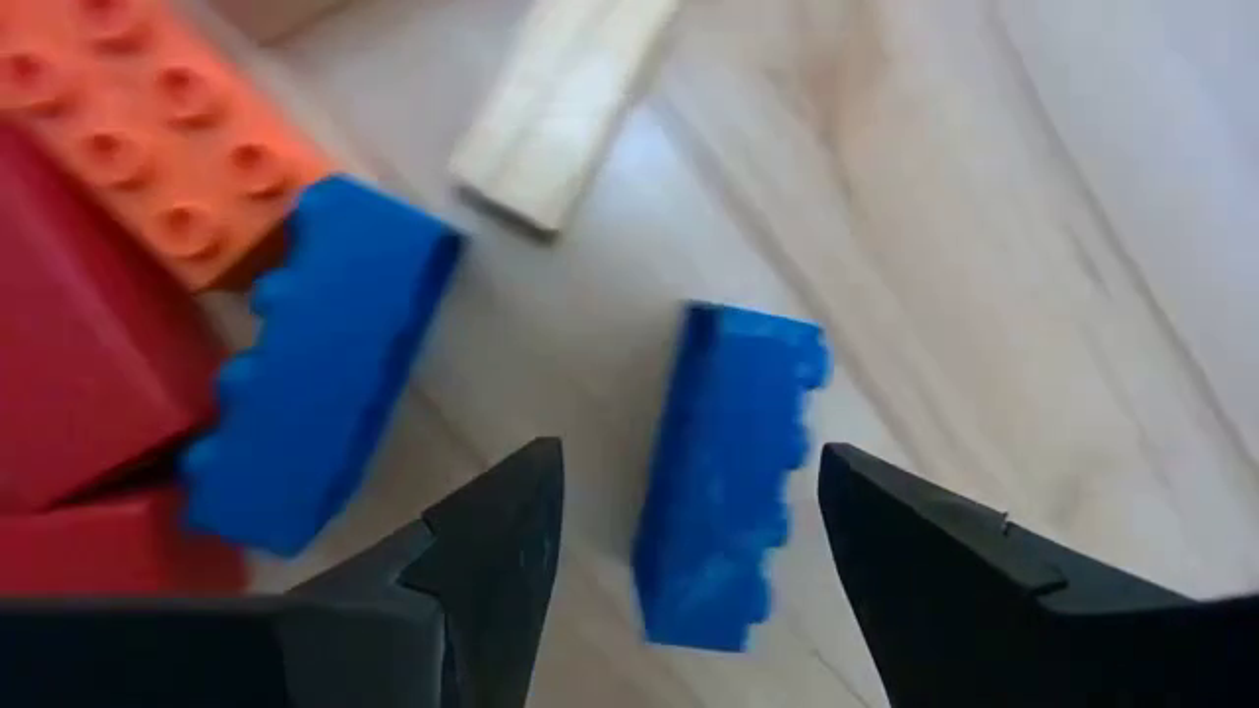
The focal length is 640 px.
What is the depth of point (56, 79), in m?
0.10
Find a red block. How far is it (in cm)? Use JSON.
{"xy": [111, 351], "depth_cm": 10.3}
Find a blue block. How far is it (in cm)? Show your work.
Position in the image: (311, 386)
Edges: (242, 543), (389, 197)
Apparent size = √((389 - 242)² + (543 - 197)²) = 376 px
True size ≈ 6.3 cm
Depth = focal length · true size / apparent size = 640 · 6.3 / 376 = 10.7 cm
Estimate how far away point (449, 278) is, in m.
0.14
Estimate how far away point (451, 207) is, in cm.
13.4
